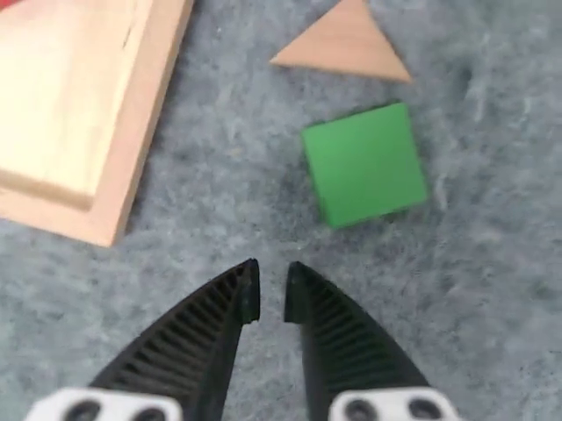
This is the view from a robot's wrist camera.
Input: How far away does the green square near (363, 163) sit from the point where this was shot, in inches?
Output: 5.2 inches
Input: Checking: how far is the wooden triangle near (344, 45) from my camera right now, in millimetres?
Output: 131 millimetres
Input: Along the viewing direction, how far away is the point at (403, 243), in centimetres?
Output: 14.7 centimetres
